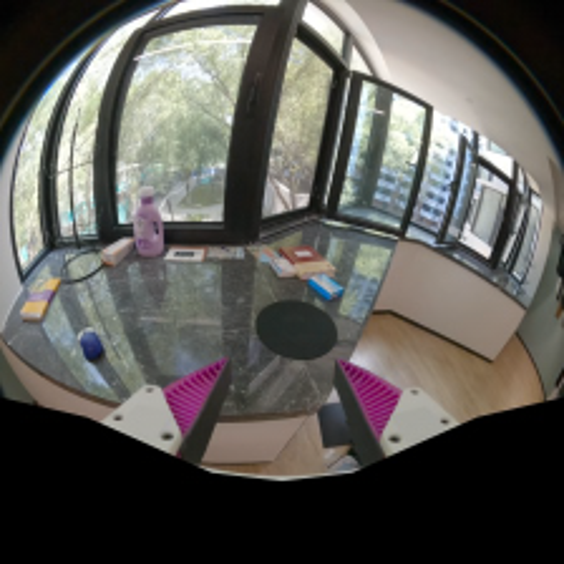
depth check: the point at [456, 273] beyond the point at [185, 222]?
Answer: Yes
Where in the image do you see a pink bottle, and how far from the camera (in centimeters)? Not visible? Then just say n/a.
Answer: [149, 227], 70.2 cm
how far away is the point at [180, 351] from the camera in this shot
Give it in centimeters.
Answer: Approximately 44.4 cm
